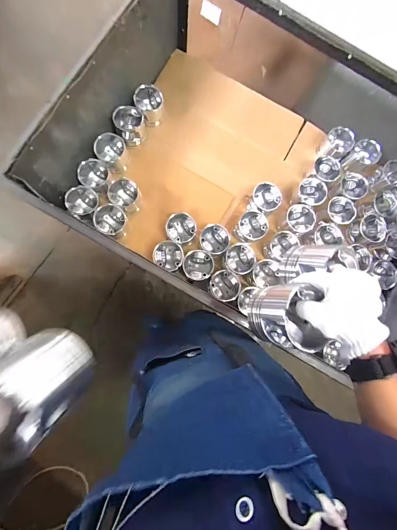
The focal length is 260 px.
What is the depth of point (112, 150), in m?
0.780
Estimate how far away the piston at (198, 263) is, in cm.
80.7
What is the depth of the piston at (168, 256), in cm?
81.4
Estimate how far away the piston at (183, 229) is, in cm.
82.5
